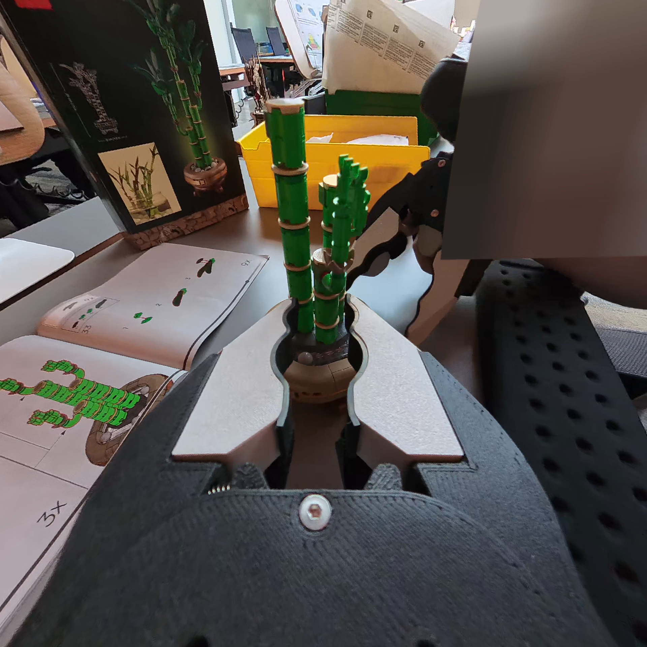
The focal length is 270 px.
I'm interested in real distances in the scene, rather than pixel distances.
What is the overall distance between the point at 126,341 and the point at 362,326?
9.98 inches

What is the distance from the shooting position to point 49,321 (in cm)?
27.4

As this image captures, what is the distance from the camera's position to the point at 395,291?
1.049 ft

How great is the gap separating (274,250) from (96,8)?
276mm

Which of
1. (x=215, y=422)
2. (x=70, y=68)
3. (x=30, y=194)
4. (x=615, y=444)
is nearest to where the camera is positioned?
(x=215, y=422)

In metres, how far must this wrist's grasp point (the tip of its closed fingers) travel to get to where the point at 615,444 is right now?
0.214

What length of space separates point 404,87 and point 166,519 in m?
0.805

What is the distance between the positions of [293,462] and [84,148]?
0.389m

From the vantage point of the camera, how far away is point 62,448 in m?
0.195

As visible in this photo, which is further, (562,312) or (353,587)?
(562,312)

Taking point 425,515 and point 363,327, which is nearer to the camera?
point 425,515

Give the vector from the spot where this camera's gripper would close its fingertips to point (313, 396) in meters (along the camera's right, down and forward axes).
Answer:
(-0.007, 0.066, 0.040)

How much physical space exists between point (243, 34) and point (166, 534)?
519.6cm

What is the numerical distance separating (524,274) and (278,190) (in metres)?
0.317

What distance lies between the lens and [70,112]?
27.7cm

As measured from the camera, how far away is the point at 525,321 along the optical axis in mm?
255

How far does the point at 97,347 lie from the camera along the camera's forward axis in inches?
10.34

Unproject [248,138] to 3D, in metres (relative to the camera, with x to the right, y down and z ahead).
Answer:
(-0.120, -0.299, 0.438)

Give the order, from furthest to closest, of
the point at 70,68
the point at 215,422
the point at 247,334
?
1. the point at 70,68
2. the point at 247,334
3. the point at 215,422

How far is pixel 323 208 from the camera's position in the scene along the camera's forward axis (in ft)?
0.362

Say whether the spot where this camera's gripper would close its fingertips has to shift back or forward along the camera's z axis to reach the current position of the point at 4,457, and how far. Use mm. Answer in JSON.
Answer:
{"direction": "forward", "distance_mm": 39}

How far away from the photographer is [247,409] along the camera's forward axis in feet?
0.245

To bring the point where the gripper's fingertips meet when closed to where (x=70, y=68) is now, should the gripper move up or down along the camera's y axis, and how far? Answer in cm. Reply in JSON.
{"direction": "up", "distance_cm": 23.3}

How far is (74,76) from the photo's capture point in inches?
10.54

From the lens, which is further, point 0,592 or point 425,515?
point 0,592

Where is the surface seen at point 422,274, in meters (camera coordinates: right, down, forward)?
(0.125, -0.062, 0.343)

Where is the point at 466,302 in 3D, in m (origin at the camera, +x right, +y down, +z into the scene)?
(0.160, -0.024, 0.305)
